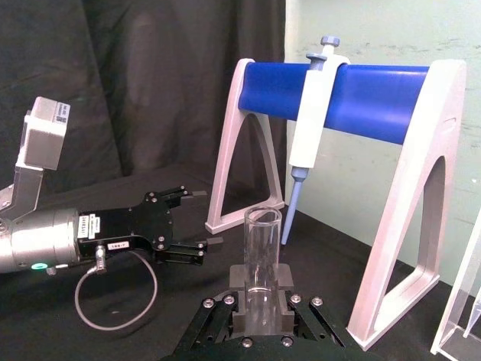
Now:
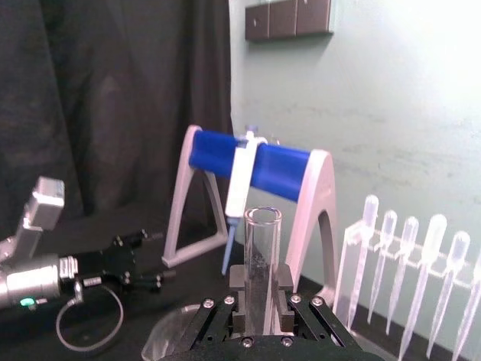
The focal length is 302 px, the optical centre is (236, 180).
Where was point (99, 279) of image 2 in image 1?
[126, 243]
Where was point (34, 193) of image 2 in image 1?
[26, 117]
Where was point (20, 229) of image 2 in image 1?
[15, 169]
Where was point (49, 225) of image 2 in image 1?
[51, 163]
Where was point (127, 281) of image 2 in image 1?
[160, 247]
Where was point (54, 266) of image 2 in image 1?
[70, 224]
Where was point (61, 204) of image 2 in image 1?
[63, 134]
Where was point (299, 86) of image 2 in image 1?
[375, 18]
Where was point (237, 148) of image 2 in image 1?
[309, 71]
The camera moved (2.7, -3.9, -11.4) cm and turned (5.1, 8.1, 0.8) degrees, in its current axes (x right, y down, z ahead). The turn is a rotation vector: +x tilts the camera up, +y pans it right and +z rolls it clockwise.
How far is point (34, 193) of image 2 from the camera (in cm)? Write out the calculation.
Match in image 1: (26, 117)
Lens distortion: small
Corrected for the turn = (26, 117) rotated by (-5.1, -8.1, -0.8) degrees = (-42, 142)
Parallax in x = -42 − 34 = -76 px
Pixels from centre = -42 − 236 = -278 px
Depth = (focal length × move right − pixels from centre × move ahead) ÷ parallax = (302 × 2.7 − (-278) × (-11.4)) ÷ (-76) = (815.4 − 3169.2) ÷ (-76) = -2353.8 ÷ (-76) = 31.0 cm
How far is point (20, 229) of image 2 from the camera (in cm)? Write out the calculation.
Match in image 1: (15, 169)
Lens distortion: small
Corrected for the turn = (15, 169) rotated by (-5.1, -8.1, -0.8) degrees = (-59, 200)
Parallax in x = -59 − 20 = -79 px
Pixels from centre = -59 − 236 = -295 px
Depth = (focal length × move right − pixels from centre × move ahead) ÷ parallax = (302 × 2.7 − (-295) × (-11.4)) ÷ (-79) = (815.4 − 3363) ÷ (-79) = -2547.6 ÷ (-79) = 32.2 cm
